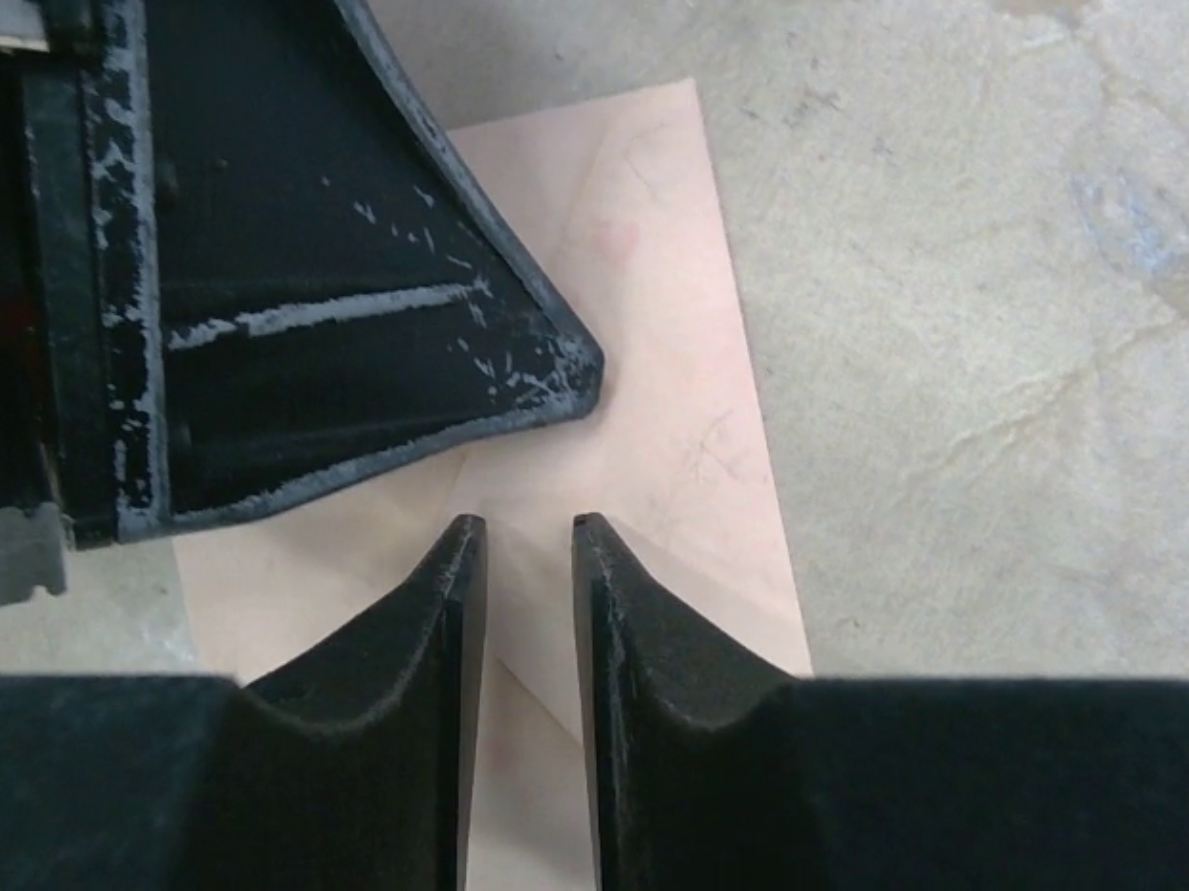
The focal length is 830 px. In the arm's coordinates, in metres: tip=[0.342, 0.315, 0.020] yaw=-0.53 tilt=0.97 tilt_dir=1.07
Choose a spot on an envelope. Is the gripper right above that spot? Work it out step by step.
Envelope: pixel (591, 169)
Spot straight below the gripper: (528, 589)
Error right in the picture ≈ 0.012 m
Error up in the picture ≈ 0.078 m
Picture right, in the arm's axes = (cos(yaw), sin(yaw)) = (cos(-0.53), sin(-0.53)) = (0.863, -0.506)
Picture up, in the arm's axes = (-sin(yaw), cos(yaw)) = (0.506, 0.863)
Move = error right * picture right + error up * picture up = 0.012 * (0.863, -0.506) + 0.078 * (0.506, 0.863) = (0.050, 0.061) m
Goal = tip + move = (0.342, 0.315) + (0.050, 0.061) = (0.392, 0.376) m
Distance to move = sqrt(0.050^2 + 0.061^2) = 0.079 m
Lined up (within 0.02 m)? 0.079 >= 0.02, so no
